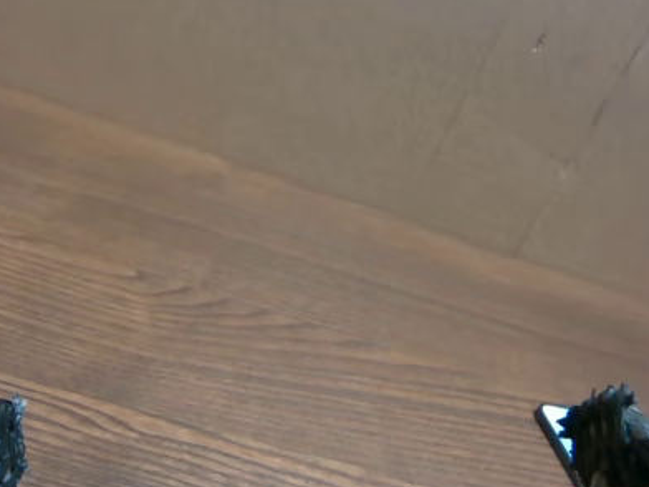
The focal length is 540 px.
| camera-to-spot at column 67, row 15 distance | 53.7 cm |
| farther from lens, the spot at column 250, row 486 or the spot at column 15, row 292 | the spot at column 15, row 292 |
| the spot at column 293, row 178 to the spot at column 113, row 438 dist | 40.5 cm |
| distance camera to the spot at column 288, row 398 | 34.0 cm |
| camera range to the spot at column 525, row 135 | 61.2 cm |
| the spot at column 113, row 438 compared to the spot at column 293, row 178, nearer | the spot at column 113, row 438 |
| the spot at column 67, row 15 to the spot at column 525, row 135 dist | 50.9 cm |
